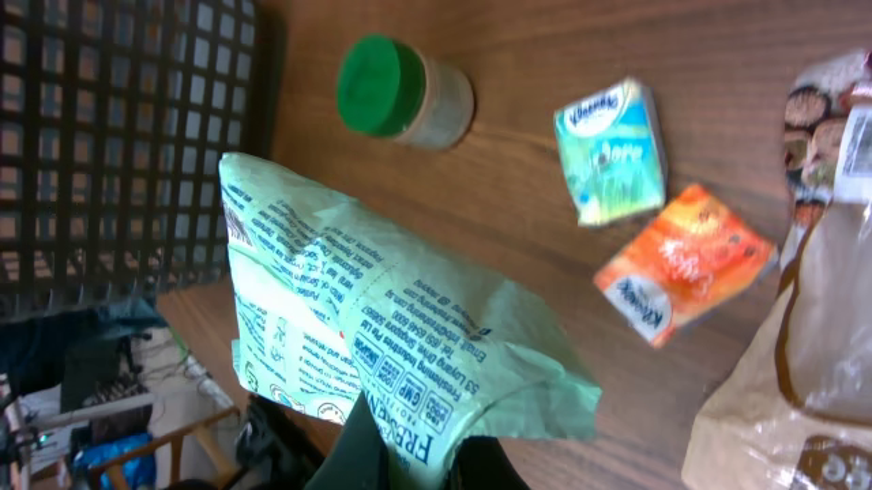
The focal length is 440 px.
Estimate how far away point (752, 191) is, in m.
0.228
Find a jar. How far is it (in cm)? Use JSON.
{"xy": [403, 95], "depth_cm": 28.4}
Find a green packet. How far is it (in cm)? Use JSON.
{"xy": [374, 313], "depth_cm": 8.2}
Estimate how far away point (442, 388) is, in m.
0.070
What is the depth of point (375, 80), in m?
0.293
